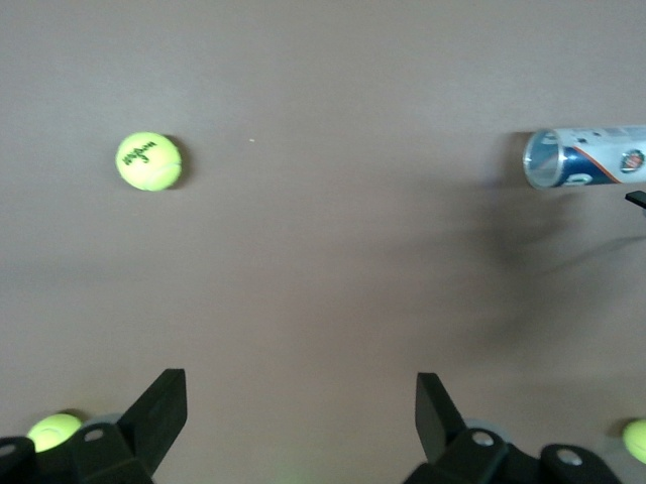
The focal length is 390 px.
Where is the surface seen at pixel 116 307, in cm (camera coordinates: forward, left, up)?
(53.9, 29.1, -8.4)

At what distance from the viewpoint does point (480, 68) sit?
0.500m

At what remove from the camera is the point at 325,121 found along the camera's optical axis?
0.501m

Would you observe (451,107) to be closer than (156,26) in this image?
No

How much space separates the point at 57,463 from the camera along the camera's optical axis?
10.3 centimetres

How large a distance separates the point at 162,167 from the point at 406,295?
0.367 meters

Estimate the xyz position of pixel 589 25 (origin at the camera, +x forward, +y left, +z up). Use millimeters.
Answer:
(498, -338, 283)

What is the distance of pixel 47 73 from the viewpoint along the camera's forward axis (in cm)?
46.1

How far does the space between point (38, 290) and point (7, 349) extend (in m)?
0.102

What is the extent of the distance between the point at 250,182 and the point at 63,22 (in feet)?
0.909

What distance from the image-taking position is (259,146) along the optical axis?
1.646 ft

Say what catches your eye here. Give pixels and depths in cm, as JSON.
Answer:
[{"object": "can", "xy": [589, 156], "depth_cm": 45.9}]

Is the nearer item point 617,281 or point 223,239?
point 223,239

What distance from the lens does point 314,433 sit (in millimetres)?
617

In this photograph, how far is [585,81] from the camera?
1.691 ft

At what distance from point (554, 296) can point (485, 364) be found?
0.148 meters

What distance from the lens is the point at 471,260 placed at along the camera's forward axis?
0.565 meters
